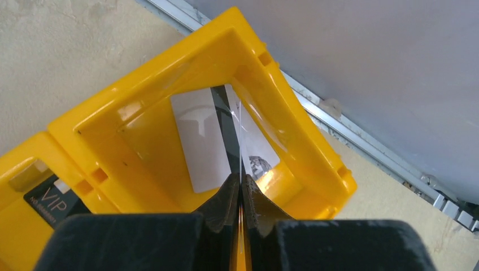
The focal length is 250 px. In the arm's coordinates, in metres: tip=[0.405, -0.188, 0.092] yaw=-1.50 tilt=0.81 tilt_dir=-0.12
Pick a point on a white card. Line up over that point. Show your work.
White card: pixel (200, 141)
Going straight down, the gripper lands at: (225, 166)
Offset right in the picture ≈ -0.022 m
Offset up in the picture ≈ 0.023 m
Picture right, in the arm's axes = (cos(yaw), sin(yaw)) = (cos(-1.50), sin(-1.50)) = (0.071, -0.997)
Picture up, in the arm's axes = (-sin(yaw), cos(yaw)) = (0.997, 0.071)
Move = offset right * picture right + offset up * picture up = -0.022 * (0.071, -0.997) + 0.023 * (0.997, 0.071) = (0.021, 0.024) m
Goal = tip + move = (0.405, -0.188) + (0.021, 0.024) = (0.426, -0.164) m
Distance to move = sqrt(0.021^2 + 0.024^2) = 0.032 m
Already lined up (within 0.02 m)? 0.032 >= 0.02, so no
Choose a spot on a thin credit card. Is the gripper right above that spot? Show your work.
Thin credit card: pixel (236, 130)
Going straight down, the gripper lands at: (225, 166)
Offset right in the picture ≈ 0.009 m
Offset up in the picture ≈ 0.033 m
Picture right, in the arm's axes = (cos(yaw), sin(yaw)) = (cos(-1.50), sin(-1.50)) = (0.071, -0.997)
Picture up, in the arm's axes = (-sin(yaw), cos(yaw)) = (0.997, 0.071)
Move = offset right * picture right + offset up * picture up = 0.009 * (0.071, -0.997) + 0.033 * (0.997, 0.071) = (0.034, -0.007) m
Goal = tip + move = (0.405, -0.188) + (0.034, -0.007) = (0.439, -0.195) m
Distance to move = sqrt(0.034^2 + (-0.007)^2) = 0.035 m
Lined up (within 0.02 m)? 0.035 >= 0.02, so no
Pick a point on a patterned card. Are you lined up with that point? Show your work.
Patterned card: pixel (260, 158)
Going straight down, the gripper lands at: (225, 166)
Offset right in the picture ≈ 0.033 m
Offset up in the picture ≈ 0.007 m
Picture right, in the arm's axes = (cos(yaw), sin(yaw)) = (cos(-1.50), sin(-1.50)) = (0.071, -0.997)
Picture up, in the arm's axes = (-sin(yaw), cos(yaw)) = (0.997, 0.071)
Move = offset right * picture right + offset up * picture up = 0.033 * (0.071, -0.997) + 0.007 * (0.997, 0.071) = (0.009, -0.032) m
Goal = tip + move = (0.405, -0.188) + (0.009, -0.032) = (0.414, -0.220) m
Distance to move = sqrt(0.009^2 + (-0.032)^2) = 0.033 m
Lined up (within 0.02 m)? 0.033 >= 0.02, so no
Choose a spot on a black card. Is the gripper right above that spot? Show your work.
Black card: pixel (48, 200)
Going straight down, the gripper lands at: (225, 166)
Offset right in the picture ≈ -0.137 m
Offset up in the picture ≈ -0.021 m
Picture right, in the arm's axes = (cos(yaw), sin(yaw)) = (cos(-1.50), sin(-1.50)) = (0.071, -0.997)
Picture up, in the arm's axes = (-sin(yaw), cos(yaw)) = (0.997, 0.071)
Move = offset right * picture right + offset up * picture up = -0.137 * (0.071, -0.997) + (-0.021) * (0.997, 0.071) = (-0.031, 0.135) m
Goal = tip + move = (0.405, -0.188) + (-0.031, 0.135) = (0.374, -0.053) m
Distance to move = sqrt((-0.031)^2 + 0.135^2) = 0.139 m
Lined up (within 0.02 m)? 0.139 >= 0.02, so no
